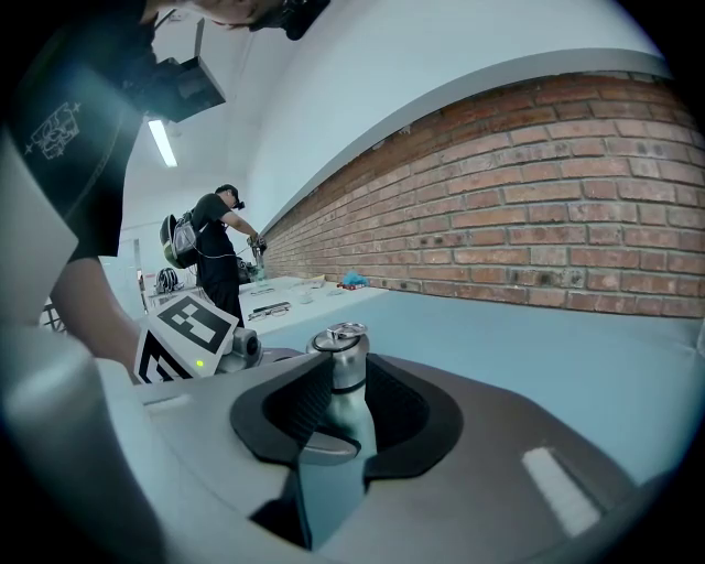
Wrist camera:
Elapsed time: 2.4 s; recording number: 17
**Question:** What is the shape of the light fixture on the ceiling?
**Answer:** The light fixture is long, narrow and rectangular.

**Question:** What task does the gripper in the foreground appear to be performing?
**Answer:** Grasping a metallic bottle

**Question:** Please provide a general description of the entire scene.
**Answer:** A gripper with dark jaws surrounds a shiny, bottle-like object above a pale work surface that runs along a brick and white wall. A person stands close to the camera on the left, and another person wearing a backpack and a cap works farther along the surface. Several small items lie on the far part of the surface.

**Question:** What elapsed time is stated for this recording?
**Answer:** 2.4 s

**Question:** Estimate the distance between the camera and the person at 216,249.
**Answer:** roughly 947 millimeters

